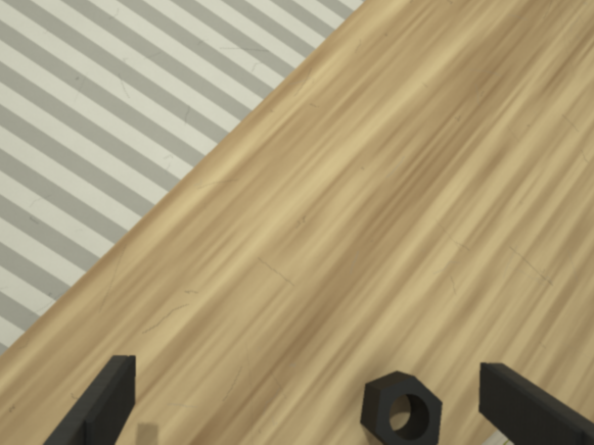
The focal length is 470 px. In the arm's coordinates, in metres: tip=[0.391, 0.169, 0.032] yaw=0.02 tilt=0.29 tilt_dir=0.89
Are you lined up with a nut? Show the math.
Nut: pixel (418, 418)
Going straight down, the gripper lands at: (268, 361)
Offset right in the image: about 0.059 m
Offset up in the image: about -0.021 m
Image right, in the arm's axes = (cos(yaw), sin(yaw)) = (cos(0.02), sin(0.02)) = (1.000, 0.020)
Image up, in the arm's axes = (-sin(yaw), cos(yaw)) = (-0.020, 1.000)
Move = offset right * image right + offset up * image up = 0.059 * (1.000, 0.020) + (-0.021) * (-0.020, 1.000) = (0.059, -0.020) m
New position = tip + move = (0.391, 0.169) + (0.059, -0.020) = (0.450, 0.149) m
Length of the move = sqrt(0.059^2 + (-0.020)^2) = 0.062 m
Lined up (within 0.02 m)? 0.062 >= 0.02, so no
